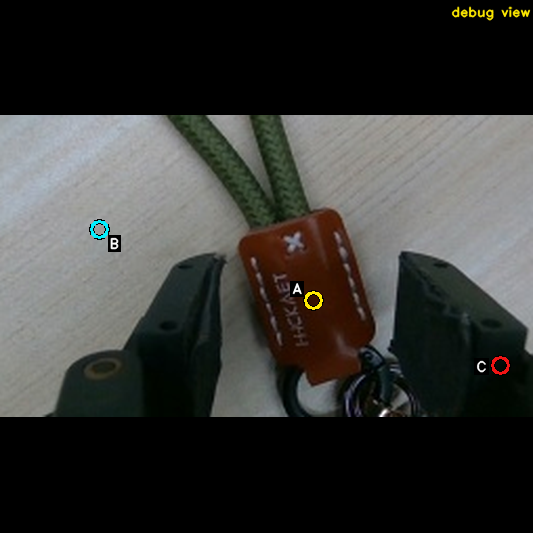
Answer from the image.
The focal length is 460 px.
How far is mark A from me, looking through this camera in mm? Looks like 101mm.
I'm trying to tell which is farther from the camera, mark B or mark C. Mark B is further.
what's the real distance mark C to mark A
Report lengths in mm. Roughly 42mm in a straight line.
